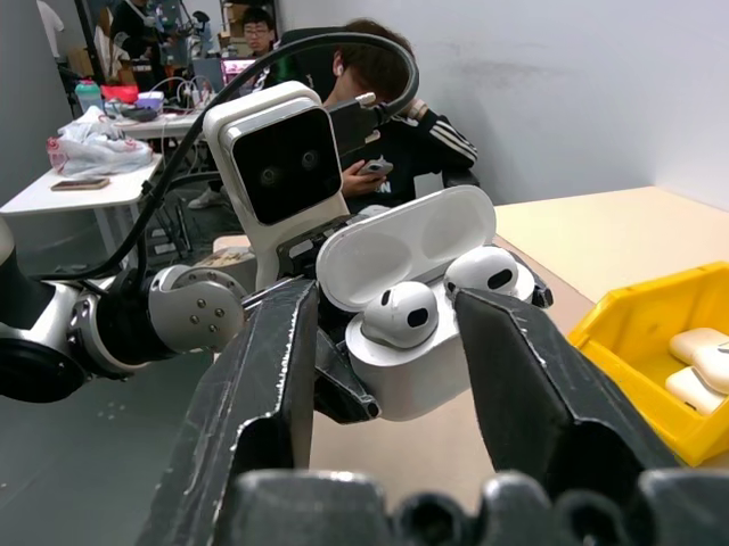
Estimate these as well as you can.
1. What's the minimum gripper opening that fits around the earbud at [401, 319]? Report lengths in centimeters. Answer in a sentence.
To fit around the earbud at [401, 319], the fingers should spread 1.8 centimeters.
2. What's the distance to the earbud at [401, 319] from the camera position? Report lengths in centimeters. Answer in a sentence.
The camera sees the earbud at [401, 319] at a depth of 11.4 centimeters.
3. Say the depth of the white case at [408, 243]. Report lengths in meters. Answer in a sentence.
The distance from the camera to the white case at [408, 243] is 0.124 meters.
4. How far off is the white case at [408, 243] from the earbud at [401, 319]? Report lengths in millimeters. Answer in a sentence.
Taking depth into account, the earbud at [401, 319] and the white case at [408, 243] are 22 millimeters apart.
